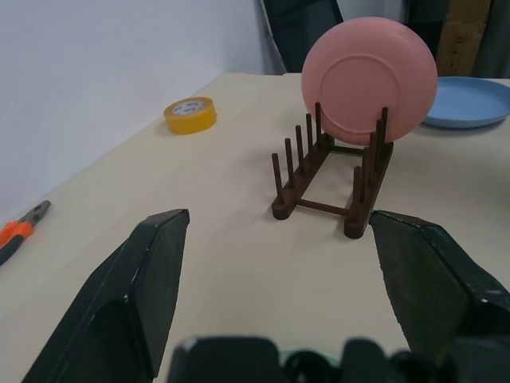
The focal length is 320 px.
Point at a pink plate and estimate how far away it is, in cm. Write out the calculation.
Pixel: (369, 64)
Opposite edges: (302, 81), (437, 81)
Span in pixels = 437 − 302 = 135 px
Actual span ≈ 15.8 cm
Depth = focal length × actual span ÷ span in pixels = 320 × 15.8 ÷ 135 = 37.5 cm
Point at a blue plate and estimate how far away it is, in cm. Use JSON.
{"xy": [468, 103], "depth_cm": 55.2}
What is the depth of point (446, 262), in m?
0.067
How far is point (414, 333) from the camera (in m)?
0.075
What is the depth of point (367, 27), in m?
0.355
